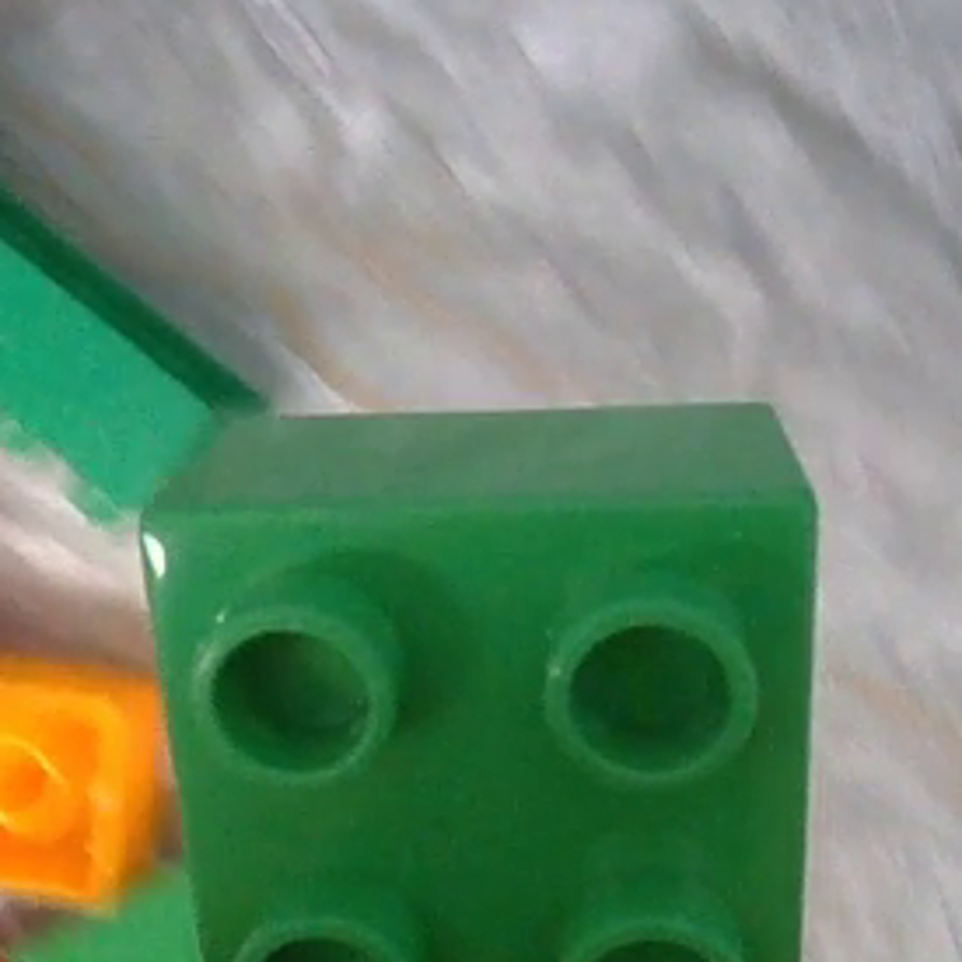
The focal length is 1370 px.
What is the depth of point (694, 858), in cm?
6.9
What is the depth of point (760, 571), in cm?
6.4
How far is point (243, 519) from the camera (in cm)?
6.5
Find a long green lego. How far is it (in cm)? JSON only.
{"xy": [484, 655], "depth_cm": 6.6}
